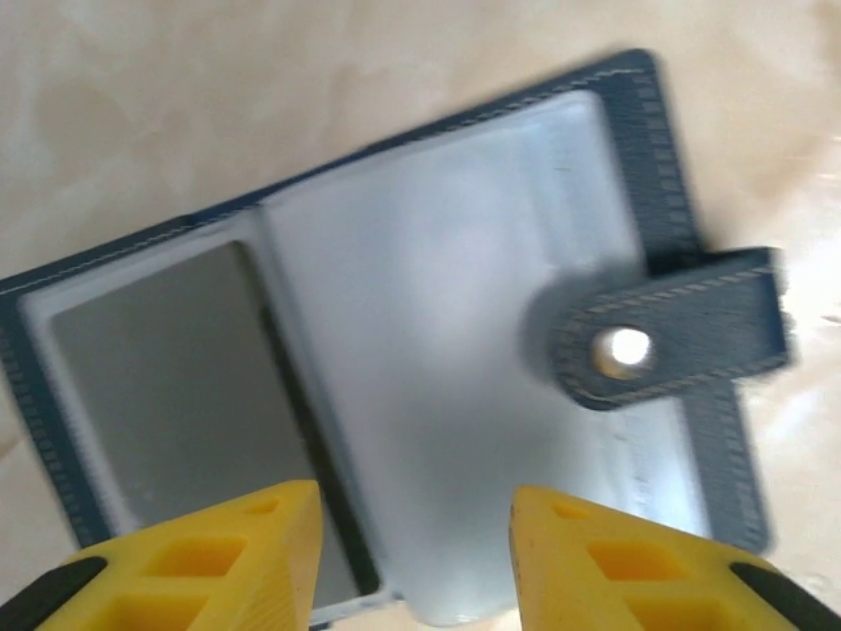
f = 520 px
Is the card holder at (394, 329) positioned less than 0.8 inches from the arm's fingertips? Return a boolean.
false
Is the dark grey card at (158, 381) positioned less than 1 inch from the arm's fingertips? Return a boolean.
false
